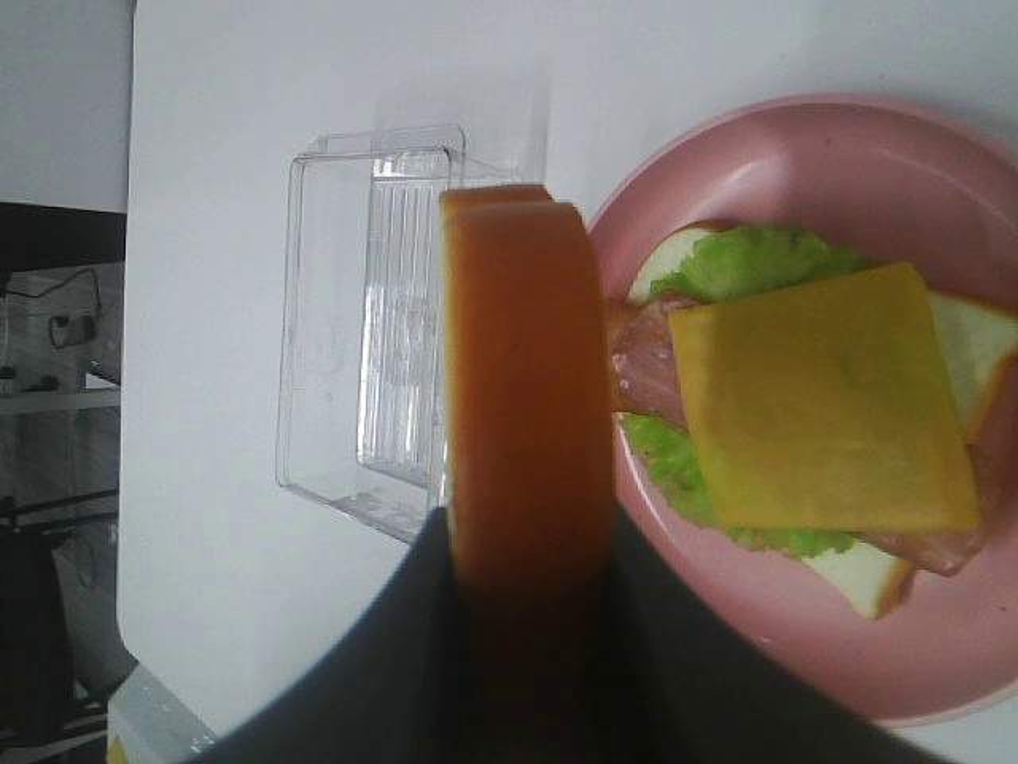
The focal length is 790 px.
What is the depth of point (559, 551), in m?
0.088
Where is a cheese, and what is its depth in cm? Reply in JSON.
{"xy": [824, 425], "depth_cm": 25.2}
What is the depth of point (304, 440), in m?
0.481
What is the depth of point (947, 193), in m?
0.251
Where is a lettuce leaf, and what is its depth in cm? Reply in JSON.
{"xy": [743, 261], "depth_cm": 27.9}
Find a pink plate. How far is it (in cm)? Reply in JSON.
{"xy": [888, 179], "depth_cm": 26.3}
